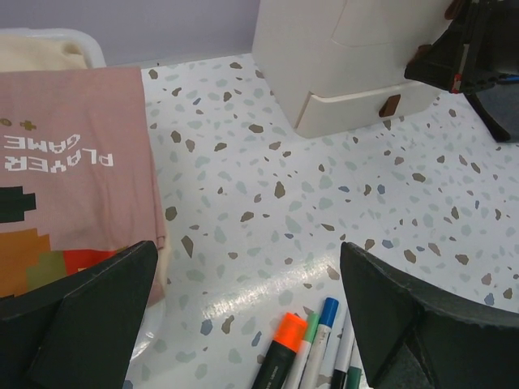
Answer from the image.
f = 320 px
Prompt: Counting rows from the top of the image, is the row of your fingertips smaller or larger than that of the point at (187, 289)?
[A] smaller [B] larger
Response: A

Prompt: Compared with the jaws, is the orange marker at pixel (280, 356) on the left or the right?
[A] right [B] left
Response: A

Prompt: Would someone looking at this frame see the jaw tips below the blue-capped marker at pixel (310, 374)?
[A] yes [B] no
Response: B

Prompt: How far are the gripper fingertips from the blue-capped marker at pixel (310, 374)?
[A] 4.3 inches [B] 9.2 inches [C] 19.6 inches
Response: B

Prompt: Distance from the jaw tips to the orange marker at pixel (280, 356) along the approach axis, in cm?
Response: 0.9 centimeters

